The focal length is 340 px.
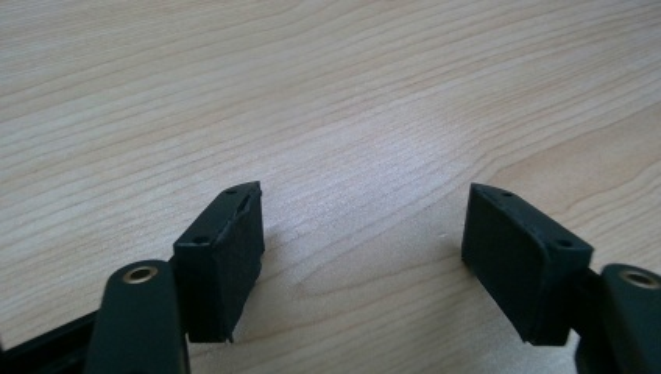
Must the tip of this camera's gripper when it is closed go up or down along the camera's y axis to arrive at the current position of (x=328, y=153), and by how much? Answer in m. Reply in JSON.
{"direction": "up", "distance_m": 0.020}

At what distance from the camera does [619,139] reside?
13.1cm

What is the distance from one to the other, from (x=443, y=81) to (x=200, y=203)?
0.358ft

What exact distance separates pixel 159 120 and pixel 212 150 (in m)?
0.027

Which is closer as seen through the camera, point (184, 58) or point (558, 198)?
point (558, 198)

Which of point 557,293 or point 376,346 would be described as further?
point 376,346

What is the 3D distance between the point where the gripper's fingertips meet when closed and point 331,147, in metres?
0.029

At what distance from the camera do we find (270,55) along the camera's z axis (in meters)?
0.151

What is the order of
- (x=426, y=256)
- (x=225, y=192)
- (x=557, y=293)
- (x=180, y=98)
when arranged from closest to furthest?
(x=557, y=293), (x=225, y=192), (x=426, y=256), (x=180, y=98)

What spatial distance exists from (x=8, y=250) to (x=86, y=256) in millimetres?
26

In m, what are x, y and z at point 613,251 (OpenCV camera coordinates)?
(0.094, 0.021, 0.112)

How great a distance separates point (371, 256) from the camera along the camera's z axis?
10.9cm

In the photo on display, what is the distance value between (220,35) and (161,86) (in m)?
0.038

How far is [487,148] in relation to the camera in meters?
0.128

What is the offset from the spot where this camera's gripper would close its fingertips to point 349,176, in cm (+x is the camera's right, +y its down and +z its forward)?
(-0.3, -1.1, 0.9)

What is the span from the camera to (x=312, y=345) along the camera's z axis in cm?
9.8

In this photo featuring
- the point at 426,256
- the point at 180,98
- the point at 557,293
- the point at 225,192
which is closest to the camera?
the point at 557,293

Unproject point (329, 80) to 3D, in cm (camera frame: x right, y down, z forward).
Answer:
(0.0, -4.6, 14.4)

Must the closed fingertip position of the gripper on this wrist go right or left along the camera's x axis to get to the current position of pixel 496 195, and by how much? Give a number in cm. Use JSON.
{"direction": "right", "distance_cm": 3.2}

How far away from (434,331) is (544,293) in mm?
42

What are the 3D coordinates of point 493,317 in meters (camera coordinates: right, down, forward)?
(0.049, 0.039, 0.102)

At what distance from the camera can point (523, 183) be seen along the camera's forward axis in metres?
0.122

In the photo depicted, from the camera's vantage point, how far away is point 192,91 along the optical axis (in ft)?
0.463

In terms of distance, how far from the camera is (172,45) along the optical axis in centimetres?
15.4

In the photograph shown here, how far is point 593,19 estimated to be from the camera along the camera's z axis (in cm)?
16.3

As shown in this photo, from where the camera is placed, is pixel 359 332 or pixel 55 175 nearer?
pixel 359 332

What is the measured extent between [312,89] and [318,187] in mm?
46
